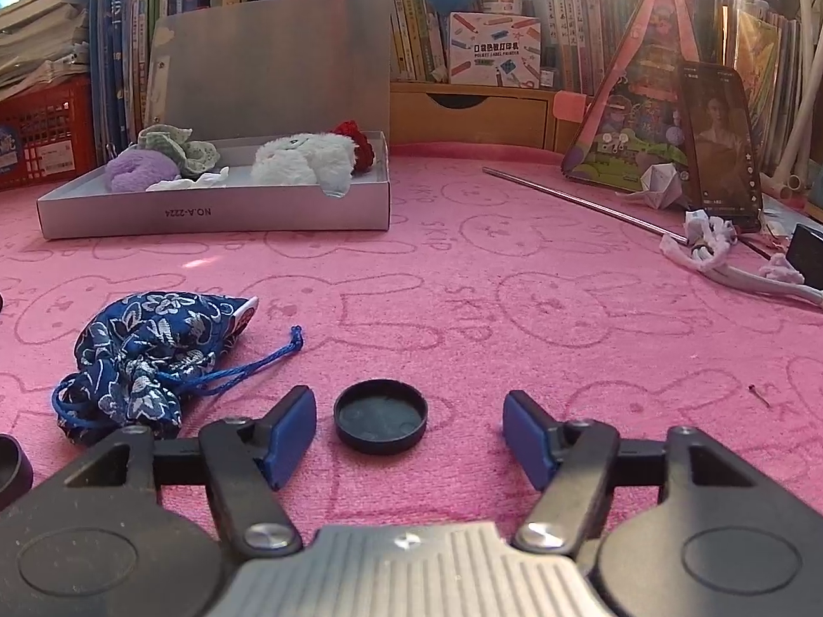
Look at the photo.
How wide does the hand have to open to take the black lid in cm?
3.3cm
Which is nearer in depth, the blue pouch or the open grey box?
the blue pouch
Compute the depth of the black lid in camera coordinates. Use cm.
16.2cm
